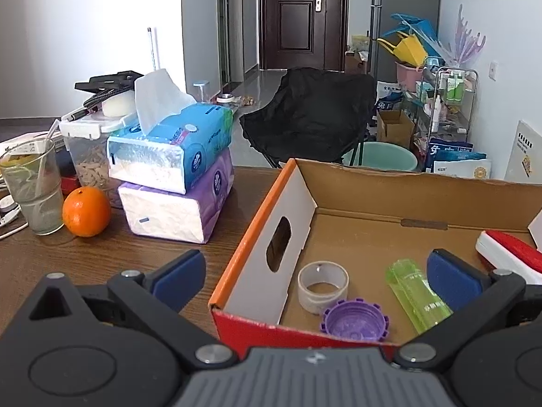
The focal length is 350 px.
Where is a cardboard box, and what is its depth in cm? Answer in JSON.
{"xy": [395, 126], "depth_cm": 208.0}
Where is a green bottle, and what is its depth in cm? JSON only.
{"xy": [423, 306], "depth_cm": 25.2}
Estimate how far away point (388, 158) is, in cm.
193.0
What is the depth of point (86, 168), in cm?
38.3
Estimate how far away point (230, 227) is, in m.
0.39
